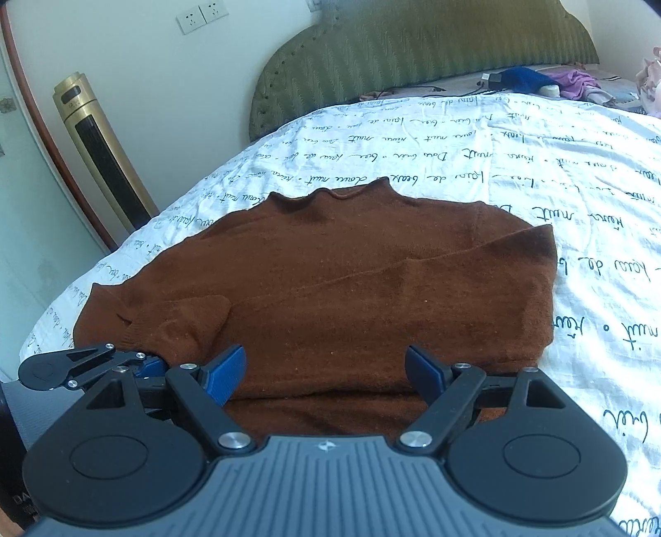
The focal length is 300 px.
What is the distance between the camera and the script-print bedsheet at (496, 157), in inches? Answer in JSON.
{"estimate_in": 13.5}

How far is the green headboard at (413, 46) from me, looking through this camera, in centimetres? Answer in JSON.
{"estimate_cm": 92.0}

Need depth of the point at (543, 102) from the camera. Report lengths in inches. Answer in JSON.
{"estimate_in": 15.9}

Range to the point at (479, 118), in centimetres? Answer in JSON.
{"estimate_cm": 42.6}

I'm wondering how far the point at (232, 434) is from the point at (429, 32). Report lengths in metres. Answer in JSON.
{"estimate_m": 1.363}

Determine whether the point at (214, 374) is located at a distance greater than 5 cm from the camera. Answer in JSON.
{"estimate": true}

